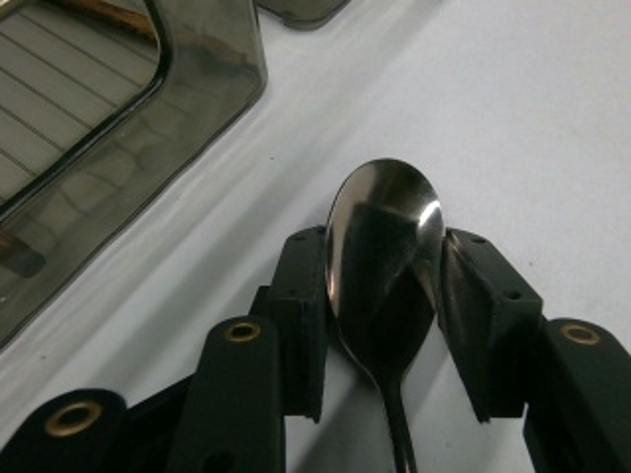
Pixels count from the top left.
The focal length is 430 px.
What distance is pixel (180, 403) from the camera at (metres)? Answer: 0.064
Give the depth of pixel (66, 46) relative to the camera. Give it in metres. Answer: 0.149
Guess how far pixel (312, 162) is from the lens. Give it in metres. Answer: 0.128
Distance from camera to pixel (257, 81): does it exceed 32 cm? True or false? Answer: false
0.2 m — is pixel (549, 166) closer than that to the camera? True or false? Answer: true
